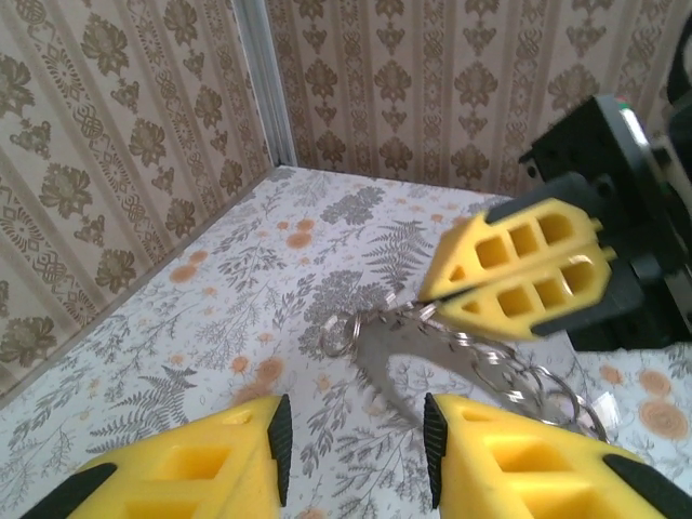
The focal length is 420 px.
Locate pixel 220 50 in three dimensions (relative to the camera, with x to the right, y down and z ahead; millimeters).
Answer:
(-223, -361, 719)

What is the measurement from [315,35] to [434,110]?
0.808 ft

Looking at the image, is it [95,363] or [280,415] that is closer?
[280,415]

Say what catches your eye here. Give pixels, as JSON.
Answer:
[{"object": "keyring", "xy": [402, 344]}]

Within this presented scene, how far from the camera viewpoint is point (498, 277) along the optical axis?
15.0 centimetres

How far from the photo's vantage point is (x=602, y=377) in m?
0.43

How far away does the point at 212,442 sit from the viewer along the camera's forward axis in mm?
72

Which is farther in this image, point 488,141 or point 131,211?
point 488,141

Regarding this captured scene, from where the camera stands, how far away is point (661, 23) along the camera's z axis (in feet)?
1.72

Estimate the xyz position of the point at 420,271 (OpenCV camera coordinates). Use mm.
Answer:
(97, 16, 579)

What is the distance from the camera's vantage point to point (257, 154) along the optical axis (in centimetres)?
87.0

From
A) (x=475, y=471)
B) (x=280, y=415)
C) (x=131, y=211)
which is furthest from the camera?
(x=131, y=211)

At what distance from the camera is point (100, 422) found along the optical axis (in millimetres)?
451

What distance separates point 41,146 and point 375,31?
50.8 cm

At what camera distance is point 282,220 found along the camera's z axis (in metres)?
0.71

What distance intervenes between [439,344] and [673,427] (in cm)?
35.8

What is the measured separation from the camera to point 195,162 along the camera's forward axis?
722mm

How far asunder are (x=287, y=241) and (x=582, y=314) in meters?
0.55
